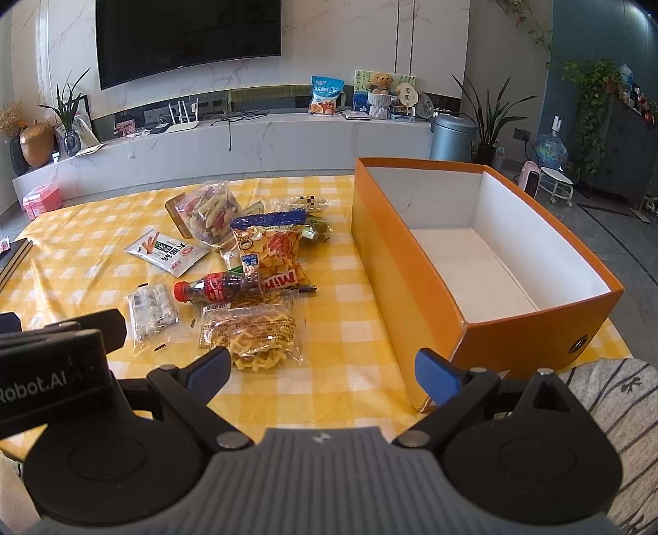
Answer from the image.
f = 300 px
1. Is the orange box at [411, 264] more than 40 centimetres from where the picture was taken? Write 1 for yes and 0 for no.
0
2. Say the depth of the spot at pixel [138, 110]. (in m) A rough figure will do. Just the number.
1.56
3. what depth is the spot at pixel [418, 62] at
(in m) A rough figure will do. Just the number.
1.51
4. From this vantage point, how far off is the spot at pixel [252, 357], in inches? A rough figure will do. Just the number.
10
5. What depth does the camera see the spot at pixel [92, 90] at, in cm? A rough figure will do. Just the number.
136
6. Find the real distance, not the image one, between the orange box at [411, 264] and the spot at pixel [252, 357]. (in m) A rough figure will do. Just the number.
0.15
